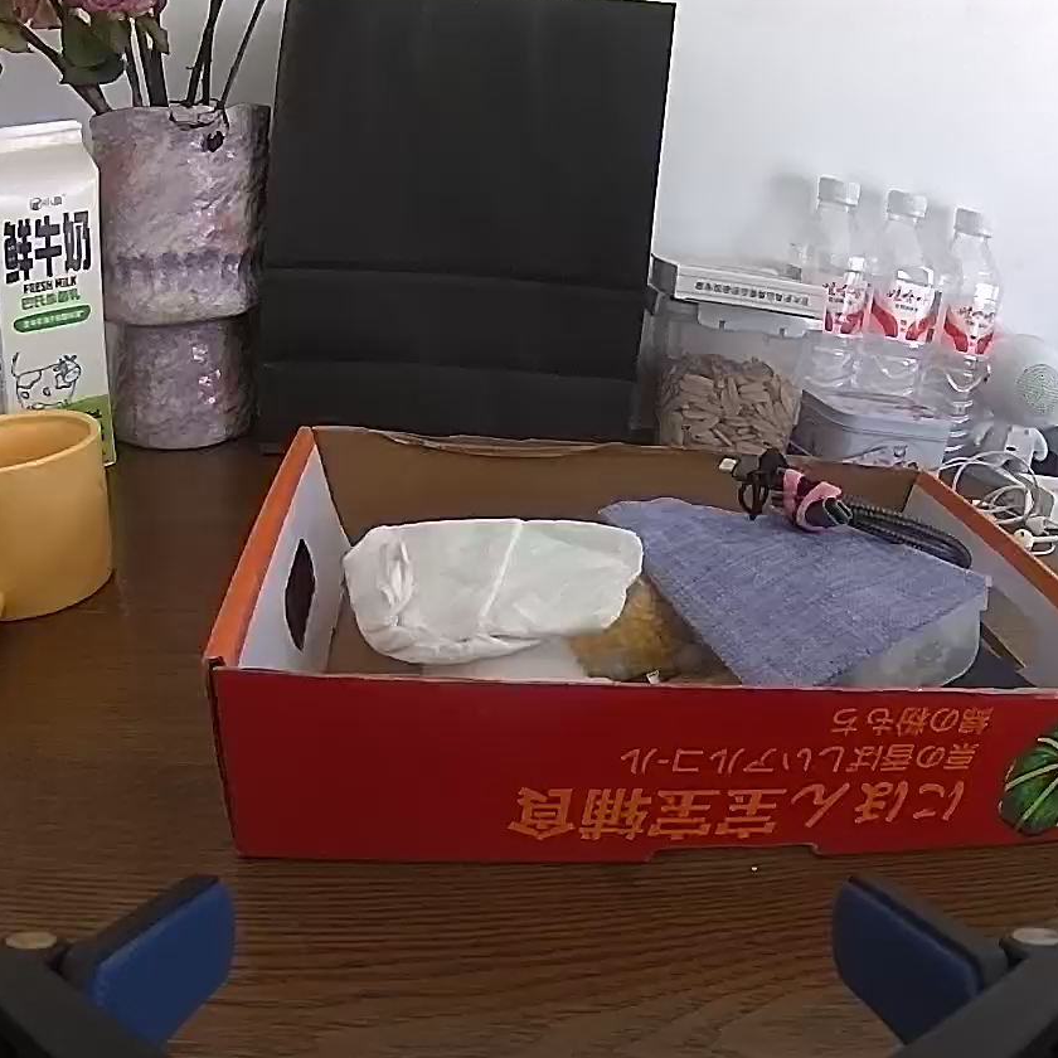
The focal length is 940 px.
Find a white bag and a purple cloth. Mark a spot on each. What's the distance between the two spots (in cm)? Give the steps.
White bag: at (438, 591), depth ≈ 32.1 cm
Purple cloth: at (789, 608), depth ≈ 32.4 cm
Offset in the image plane ≈ 12.3 cm
Depth offset = 32.4 − 32.1 = 0.3 cm
Total distance = √(offset in the image plane² + depth offset²) = √(12.3² + 0.3²) = 12.3 cm
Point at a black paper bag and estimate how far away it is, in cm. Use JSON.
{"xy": [466, 147], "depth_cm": 53.3}
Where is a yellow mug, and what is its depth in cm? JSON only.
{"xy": [19, 529], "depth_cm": 37.1}
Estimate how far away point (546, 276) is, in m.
0.575
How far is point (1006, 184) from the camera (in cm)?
65.9
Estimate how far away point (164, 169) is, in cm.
50.0
